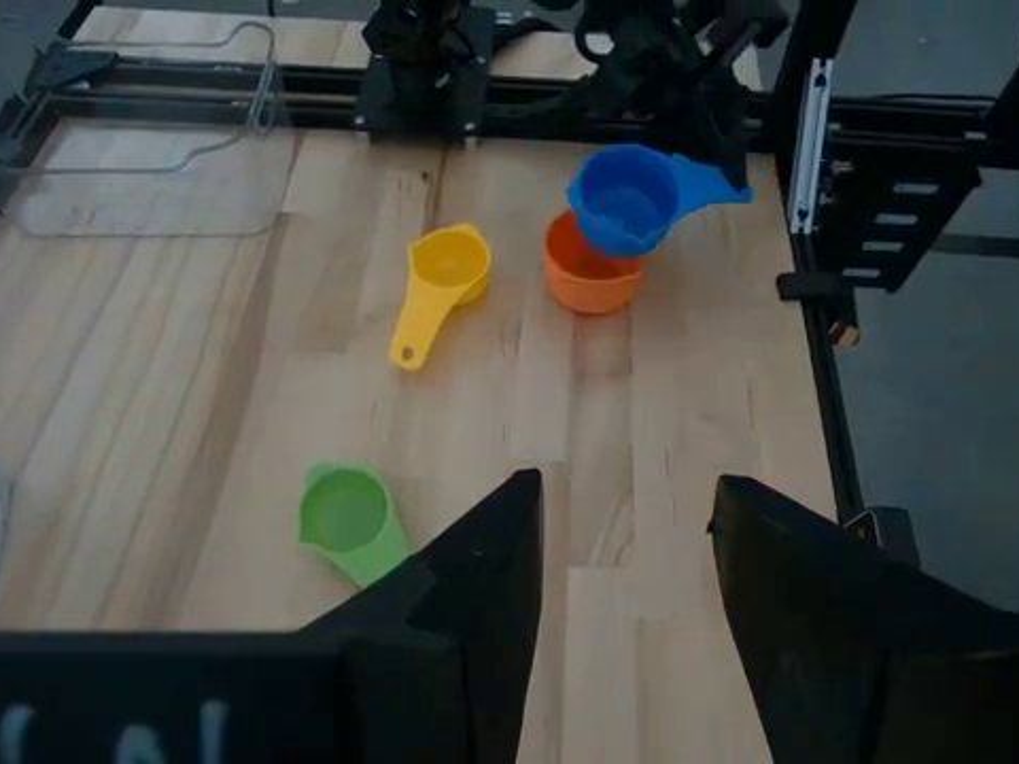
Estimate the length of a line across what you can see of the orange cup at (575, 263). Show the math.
Physical size ≈ 8.5 cm
Edges: (546, 242), (628, 302)
Size in pixels = √((628 - 546)² + (302 - 242)²) = 102 px
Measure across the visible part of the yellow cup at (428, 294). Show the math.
Physical size ≈ 5.2 cm
Edges: (406, 290), (470, 303)
Size in pixels = √((470 - 406)² + (303 - 290)²) = 65 px
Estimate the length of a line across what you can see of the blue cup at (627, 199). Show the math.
Physical size ≈ 10.8 cm
Edges: (577, 224), (699, 164)
Size in pixels = √((699 - 577)² + (224 - 164)²) = 136 px
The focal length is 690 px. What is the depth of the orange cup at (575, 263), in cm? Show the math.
Depth = focal length × physical size / size in pixels = 690 × 8.5 / 102 = 57.5 cm
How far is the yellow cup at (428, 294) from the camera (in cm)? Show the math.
Depth = focal length × physical size / size in pixels = 690 × 5.2 / 65 = 55.2 cm
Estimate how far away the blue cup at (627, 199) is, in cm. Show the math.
Depth = focal length × physical size / size in pixels = 690 × 10.8 / 136 = 54.8 cm
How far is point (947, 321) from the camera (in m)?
1.757
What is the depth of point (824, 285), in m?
0.610
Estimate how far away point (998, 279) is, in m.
1.846
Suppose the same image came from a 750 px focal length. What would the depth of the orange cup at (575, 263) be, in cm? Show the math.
Depth = focal length × physical size / size in pixels = 750 × 8.5 / 102 = 62.5 cm
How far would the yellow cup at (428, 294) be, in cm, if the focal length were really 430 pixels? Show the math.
Depth = focal length × physical size / size in pixels = 430 × 5.2 / 65 = 34.4 cm
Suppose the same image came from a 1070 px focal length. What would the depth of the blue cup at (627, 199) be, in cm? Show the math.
Depth = focal length × physical size / size in pixels = 1070 × 10.8 / 136 = 85.0 cm
